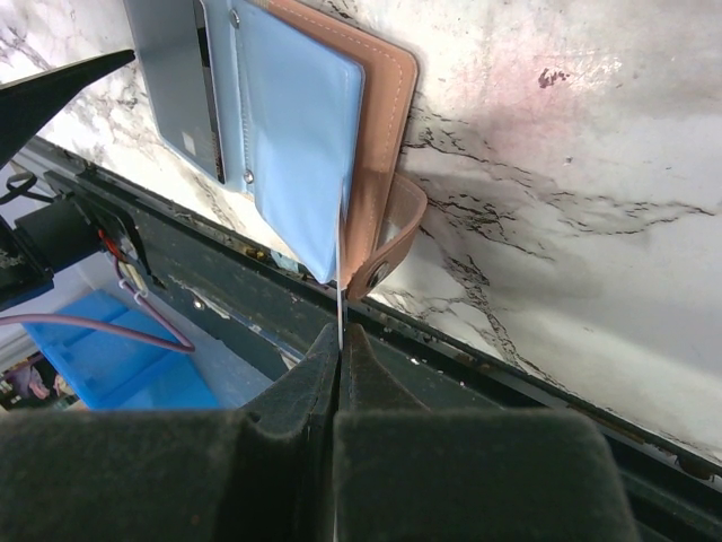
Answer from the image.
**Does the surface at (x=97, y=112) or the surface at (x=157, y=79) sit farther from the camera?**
The surface at (x=97, y=112).

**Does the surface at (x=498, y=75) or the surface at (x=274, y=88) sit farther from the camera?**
The surface at (x=274, y=88).

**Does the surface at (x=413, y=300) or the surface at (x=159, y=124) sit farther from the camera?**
The surface at (x=159, y=124).

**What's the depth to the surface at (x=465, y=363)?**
~20.0 cm.

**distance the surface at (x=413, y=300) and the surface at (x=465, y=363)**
~3.9 cm.

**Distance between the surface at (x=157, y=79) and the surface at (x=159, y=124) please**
~3.0 cm.

